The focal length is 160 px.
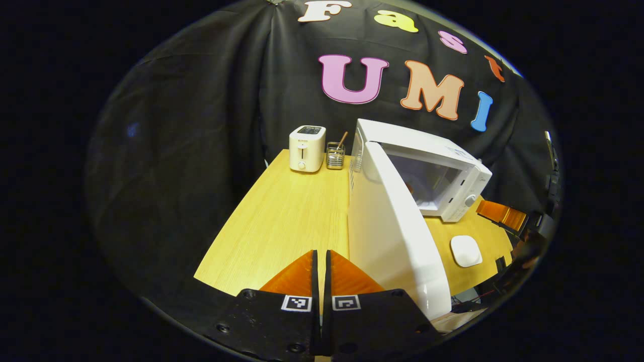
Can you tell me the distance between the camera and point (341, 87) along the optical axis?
2.055 ft

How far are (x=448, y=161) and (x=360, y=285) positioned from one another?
0.382 metres

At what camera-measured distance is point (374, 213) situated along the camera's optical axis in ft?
0.684

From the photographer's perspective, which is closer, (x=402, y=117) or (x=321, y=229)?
(x=321, y=229)

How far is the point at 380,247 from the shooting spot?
0.530 feet

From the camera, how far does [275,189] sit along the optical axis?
51.4 centimetres

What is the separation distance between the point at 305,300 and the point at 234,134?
2.334ft

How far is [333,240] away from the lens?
362 mm

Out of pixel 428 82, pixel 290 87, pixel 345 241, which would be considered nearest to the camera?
pixel 345 241

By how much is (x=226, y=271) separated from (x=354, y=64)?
3.089 ft

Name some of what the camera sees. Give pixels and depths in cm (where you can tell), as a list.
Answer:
- plate [465, 250]
- door [392, 226]: 14.0 cm
- white toaster [307, 148]: 56.1 cm
- stick [342, 140]: 69.5 cm

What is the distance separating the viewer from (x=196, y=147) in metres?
0.383

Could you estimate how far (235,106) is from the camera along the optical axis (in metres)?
0.533

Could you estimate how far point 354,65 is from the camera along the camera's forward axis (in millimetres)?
532

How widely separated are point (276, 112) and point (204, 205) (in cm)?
59.4

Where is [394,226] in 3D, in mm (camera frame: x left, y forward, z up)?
(-69, 137, -46)

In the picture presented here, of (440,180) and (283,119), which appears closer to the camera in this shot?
(440,180)

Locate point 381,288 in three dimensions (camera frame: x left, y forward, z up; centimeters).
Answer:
(-3.9, 7.8, -7.6)
